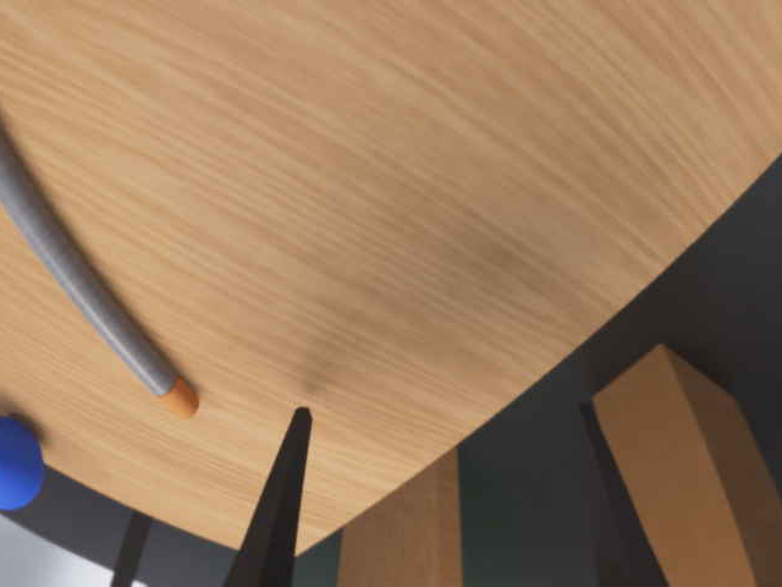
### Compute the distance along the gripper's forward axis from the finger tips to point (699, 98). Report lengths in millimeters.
7 millimeters

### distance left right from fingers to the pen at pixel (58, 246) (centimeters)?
Left: 9.8 centimeters

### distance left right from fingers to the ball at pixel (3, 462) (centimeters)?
Left: 18.1 centimeters

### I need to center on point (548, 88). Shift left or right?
Right

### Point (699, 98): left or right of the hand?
Right

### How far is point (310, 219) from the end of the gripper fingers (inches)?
2.6 inches

